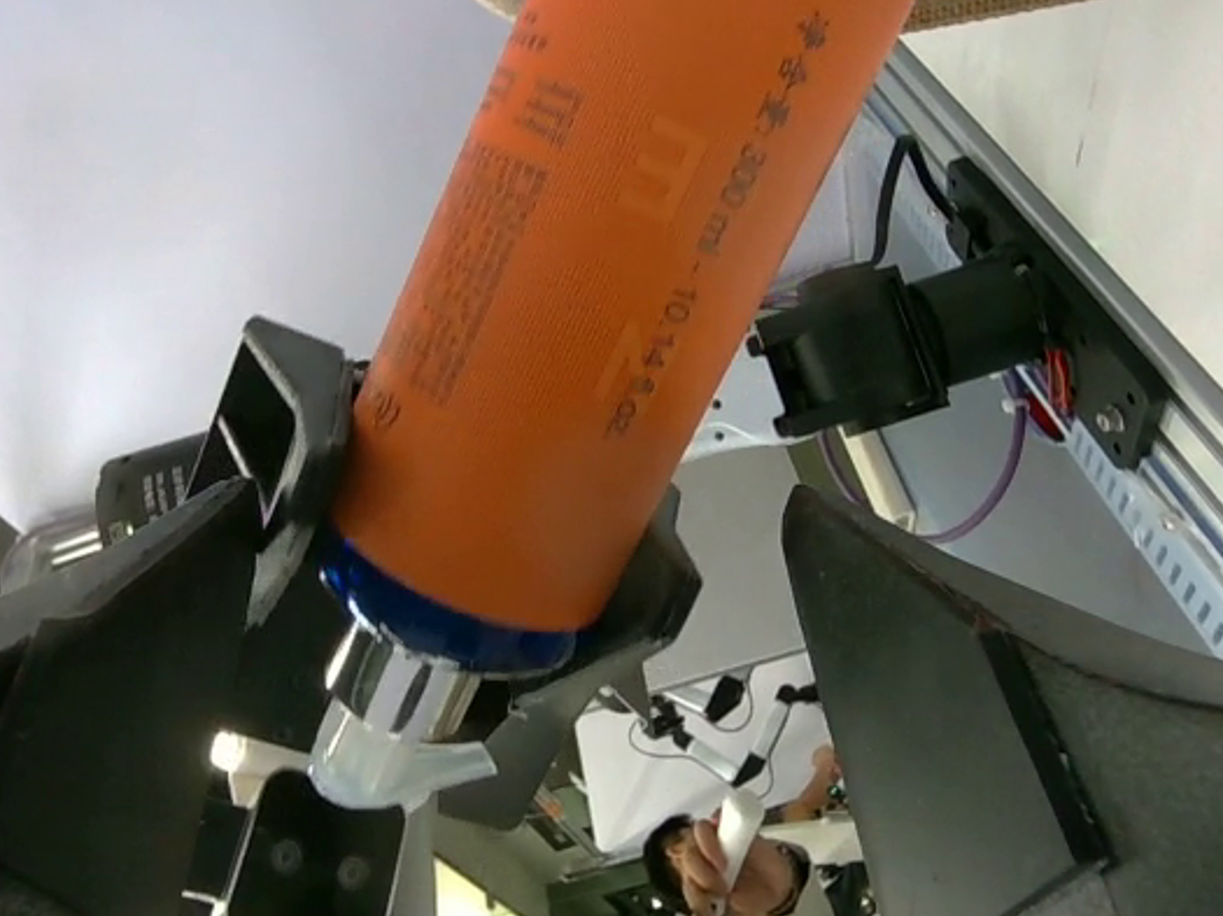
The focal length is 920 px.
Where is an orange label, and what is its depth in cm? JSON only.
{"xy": [720, 3], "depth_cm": 12.3}
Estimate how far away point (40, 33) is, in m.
0.623
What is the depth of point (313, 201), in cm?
75.3
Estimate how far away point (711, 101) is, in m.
0.126
